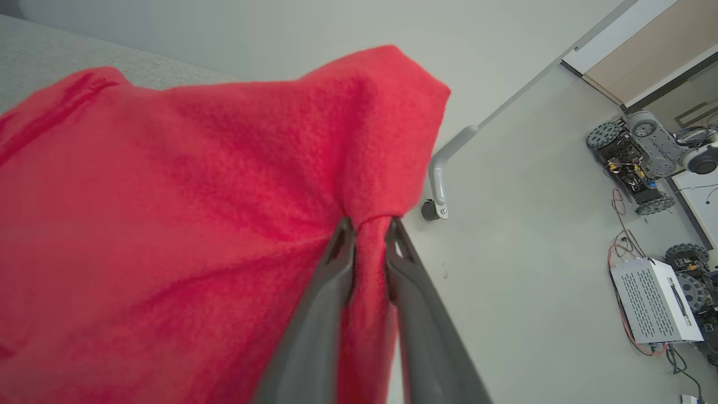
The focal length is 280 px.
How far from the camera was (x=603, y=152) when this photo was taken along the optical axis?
6.049 feet

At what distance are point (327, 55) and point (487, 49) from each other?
321mm

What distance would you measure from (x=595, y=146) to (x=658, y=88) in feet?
5.499

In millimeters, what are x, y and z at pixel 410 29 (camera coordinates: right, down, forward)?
(94, -317, 506)

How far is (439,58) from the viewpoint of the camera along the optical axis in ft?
1.855

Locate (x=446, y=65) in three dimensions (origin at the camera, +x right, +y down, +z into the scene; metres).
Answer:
(0.185, -0.286, 0.581)

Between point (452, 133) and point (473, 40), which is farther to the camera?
point (452, 133)

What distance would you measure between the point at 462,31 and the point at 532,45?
0.517ft

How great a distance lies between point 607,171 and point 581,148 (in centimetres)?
29.2

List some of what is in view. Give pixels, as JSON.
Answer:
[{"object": "white box", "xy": [656, 302]}, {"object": "garment", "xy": [168, 225]}]

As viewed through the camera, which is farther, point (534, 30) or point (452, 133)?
point (452, 133)

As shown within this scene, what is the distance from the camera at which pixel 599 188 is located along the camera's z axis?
1.652 meters

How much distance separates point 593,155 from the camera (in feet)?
6.176

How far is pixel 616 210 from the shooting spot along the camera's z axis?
5.451 feet

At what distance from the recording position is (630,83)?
2.575m

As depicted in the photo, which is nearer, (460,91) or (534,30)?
(534,30)

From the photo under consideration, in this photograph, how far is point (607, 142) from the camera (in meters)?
1.795

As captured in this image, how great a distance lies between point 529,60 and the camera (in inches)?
22.90
